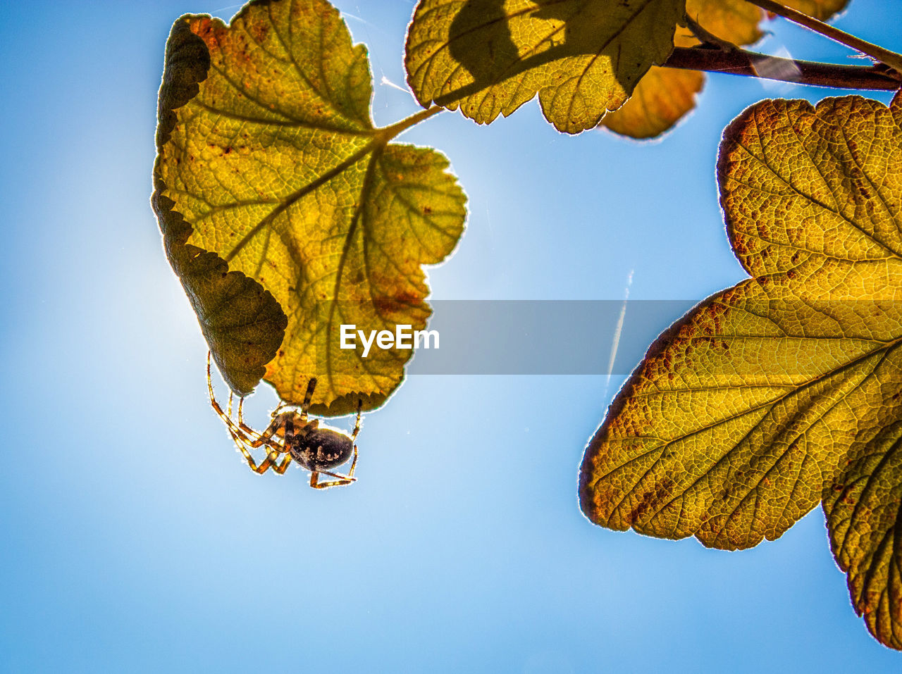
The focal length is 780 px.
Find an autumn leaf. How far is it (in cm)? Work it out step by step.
Pixel: (200, 270)
Opposite edges: (173, 29), (246, 394)
Apparent size = √((246 − 173)² + (394 − 29)²) = 372 px
Actual size ≈ 6.2 cm
Depth = focal length × actual size ÷ apparent size = 780 × 6.2 ÷ 372 = 13.0 cm
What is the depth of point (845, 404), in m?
0.126
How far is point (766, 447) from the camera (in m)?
0.127
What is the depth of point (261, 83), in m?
0.137
